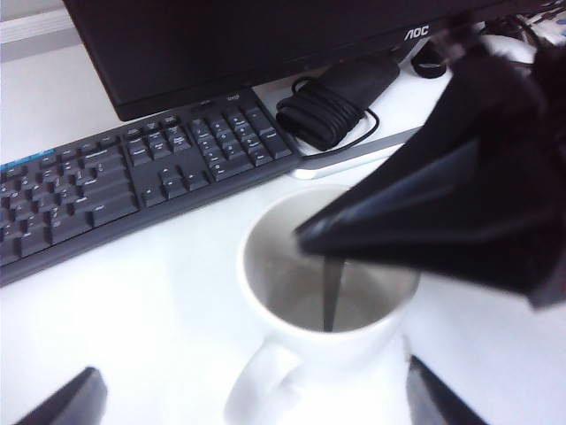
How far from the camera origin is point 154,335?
29.3 centimetres

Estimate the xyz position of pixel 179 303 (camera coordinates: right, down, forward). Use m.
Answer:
(-0.085, 0.069, 0.308)

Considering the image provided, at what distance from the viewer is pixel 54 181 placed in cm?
37.1

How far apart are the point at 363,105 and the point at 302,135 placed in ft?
0.250

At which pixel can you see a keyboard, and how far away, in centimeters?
[116,177], 36.6 centimeters

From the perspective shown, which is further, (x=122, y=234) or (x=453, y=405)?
(x=122, y=234)

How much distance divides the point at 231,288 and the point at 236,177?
0.332ft

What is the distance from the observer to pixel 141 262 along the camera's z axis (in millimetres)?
335

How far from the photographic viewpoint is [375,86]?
0.443m

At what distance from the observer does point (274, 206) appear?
0.664ft

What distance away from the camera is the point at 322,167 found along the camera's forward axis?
15.14 inches

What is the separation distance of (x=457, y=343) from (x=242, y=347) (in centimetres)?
14.8

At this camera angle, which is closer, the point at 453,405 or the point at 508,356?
the point at 453,405

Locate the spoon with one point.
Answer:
(332,296)

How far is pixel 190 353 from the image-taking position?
0.925 ft

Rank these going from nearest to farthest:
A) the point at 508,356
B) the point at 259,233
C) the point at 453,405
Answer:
the point at 453,405 → the point at 259,233 → the point at 508,356

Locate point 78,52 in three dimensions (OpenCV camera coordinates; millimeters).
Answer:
(-304, -231, 579)

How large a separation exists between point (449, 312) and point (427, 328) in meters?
0.022

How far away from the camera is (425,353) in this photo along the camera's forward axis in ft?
0.895
